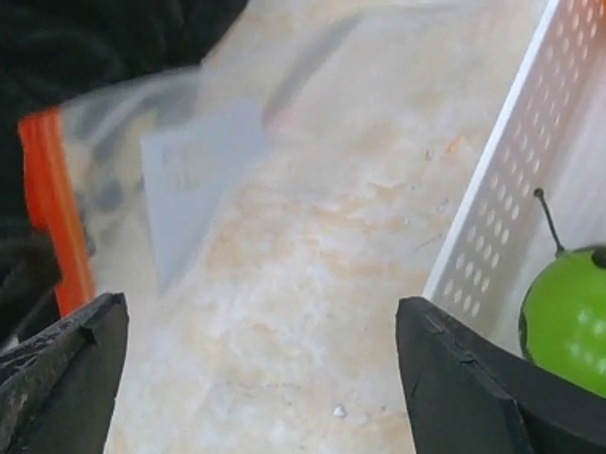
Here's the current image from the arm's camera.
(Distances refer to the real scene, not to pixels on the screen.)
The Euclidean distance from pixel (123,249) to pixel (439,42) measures 30.5 cm.
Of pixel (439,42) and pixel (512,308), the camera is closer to pixel (512,308).
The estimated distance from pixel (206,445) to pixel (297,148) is 22.6 cm.
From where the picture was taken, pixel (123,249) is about 53.1 cm away.
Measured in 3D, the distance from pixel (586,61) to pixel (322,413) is 26.8 cm.
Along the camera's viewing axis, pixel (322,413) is 40.0 cm out.
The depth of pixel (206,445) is 43.3 cm.
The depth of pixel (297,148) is 47.8 cm.
